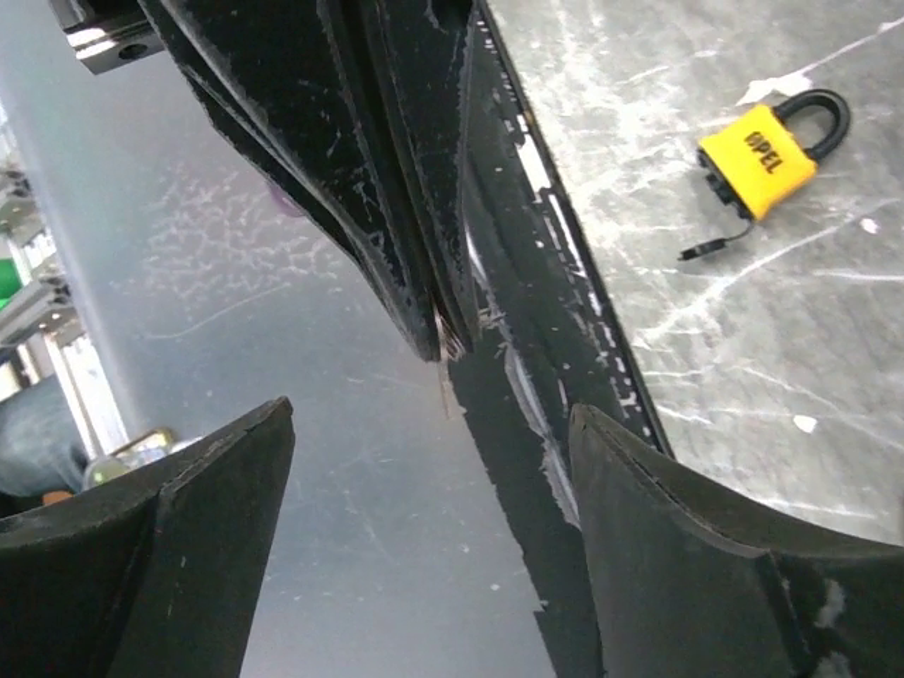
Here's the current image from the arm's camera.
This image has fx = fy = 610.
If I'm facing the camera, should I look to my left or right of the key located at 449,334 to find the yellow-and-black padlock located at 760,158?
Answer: left
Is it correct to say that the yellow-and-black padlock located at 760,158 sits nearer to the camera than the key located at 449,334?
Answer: no
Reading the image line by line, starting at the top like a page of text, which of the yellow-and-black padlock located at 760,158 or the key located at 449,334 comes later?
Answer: the key
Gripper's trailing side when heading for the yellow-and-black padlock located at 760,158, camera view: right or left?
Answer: left
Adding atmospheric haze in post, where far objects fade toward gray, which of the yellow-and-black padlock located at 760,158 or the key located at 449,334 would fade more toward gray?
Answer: the yellow-and-black padlock
